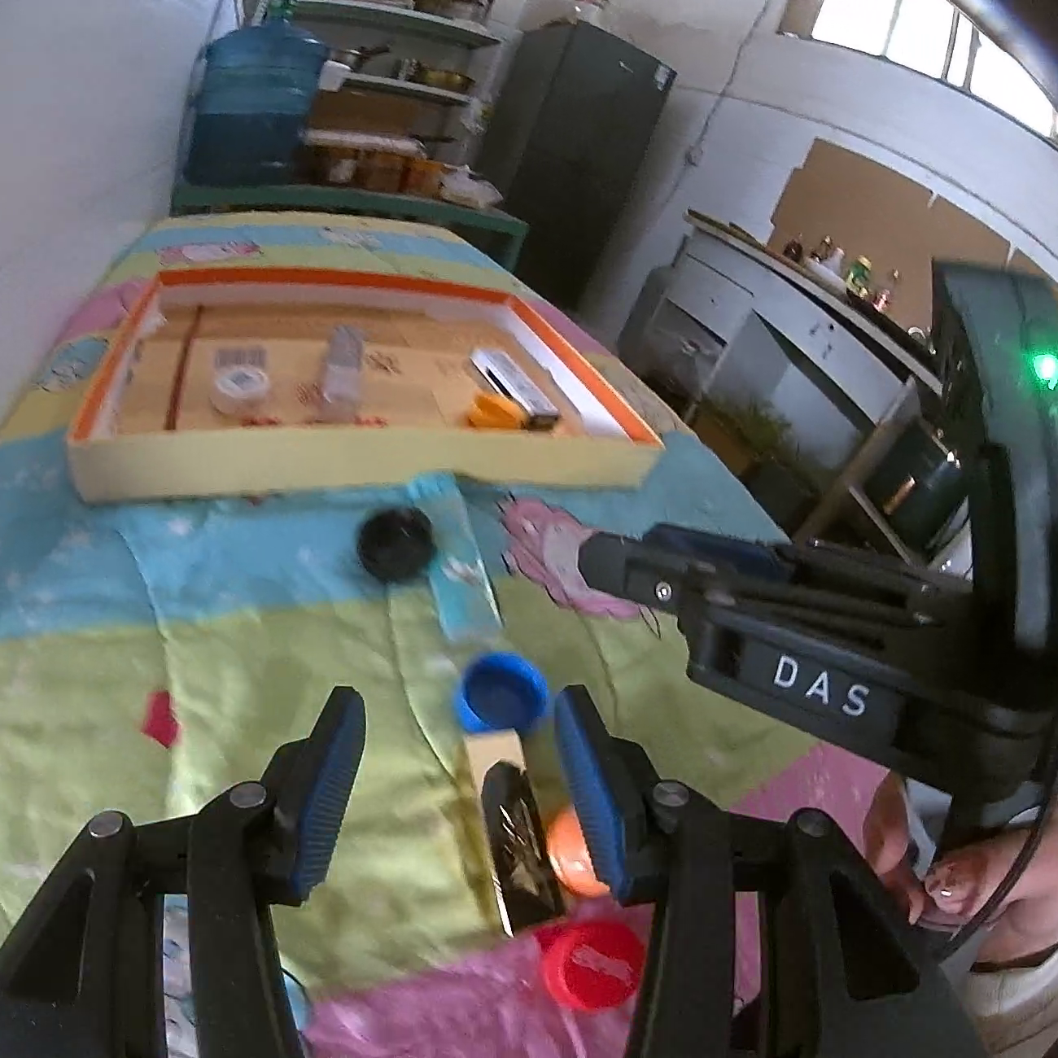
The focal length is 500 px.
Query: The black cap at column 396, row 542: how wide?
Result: 3.0cm.
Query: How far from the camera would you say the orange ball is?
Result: 11.7cm.
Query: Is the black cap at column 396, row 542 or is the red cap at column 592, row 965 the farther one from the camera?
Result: The black cap.
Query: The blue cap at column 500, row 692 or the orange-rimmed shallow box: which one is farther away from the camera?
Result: The orange-rimmed shallow box.
